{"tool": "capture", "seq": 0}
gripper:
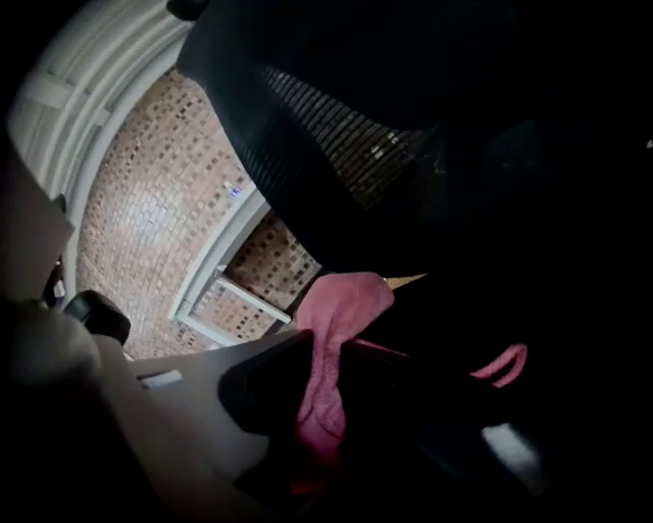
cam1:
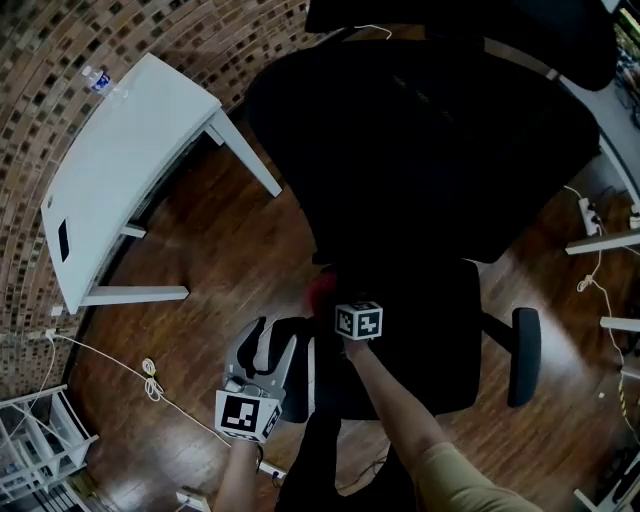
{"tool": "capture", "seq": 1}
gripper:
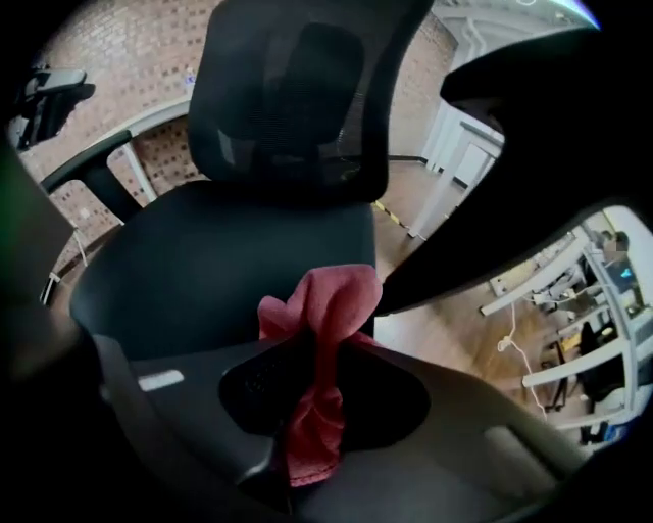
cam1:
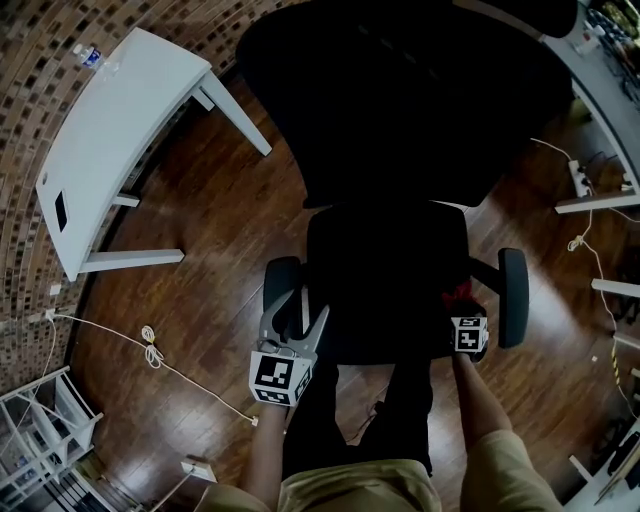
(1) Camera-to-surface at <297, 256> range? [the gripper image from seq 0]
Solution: 118.0 cm.
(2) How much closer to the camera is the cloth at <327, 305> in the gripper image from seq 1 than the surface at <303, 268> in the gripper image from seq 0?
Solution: 111.4 cm.
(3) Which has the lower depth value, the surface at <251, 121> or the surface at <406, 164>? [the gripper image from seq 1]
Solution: The surface at <251, 121>.
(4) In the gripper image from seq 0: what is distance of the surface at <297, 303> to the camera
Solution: 128.5 cm.
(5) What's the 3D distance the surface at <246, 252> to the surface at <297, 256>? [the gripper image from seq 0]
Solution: 38.6 cm.
